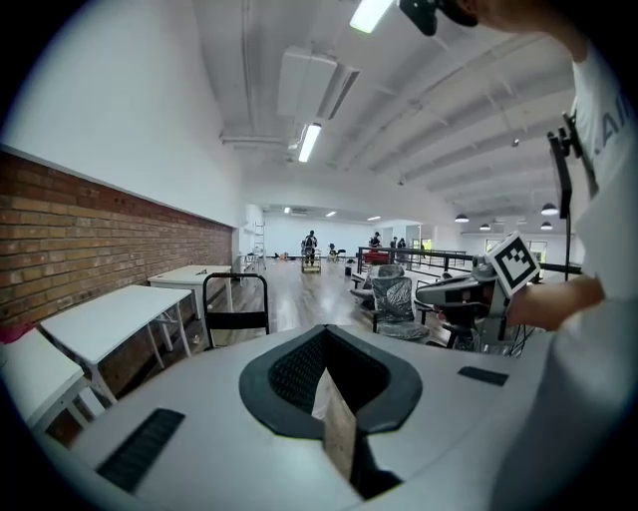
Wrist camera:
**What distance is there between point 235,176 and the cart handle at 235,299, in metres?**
2.67m or so.

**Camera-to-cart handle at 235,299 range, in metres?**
Approximately 2.49m.

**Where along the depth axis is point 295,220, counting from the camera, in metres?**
It's roughly 5.44m from the lens.

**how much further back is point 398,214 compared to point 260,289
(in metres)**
1.49m behind.

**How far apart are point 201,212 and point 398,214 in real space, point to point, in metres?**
approx 5.20m

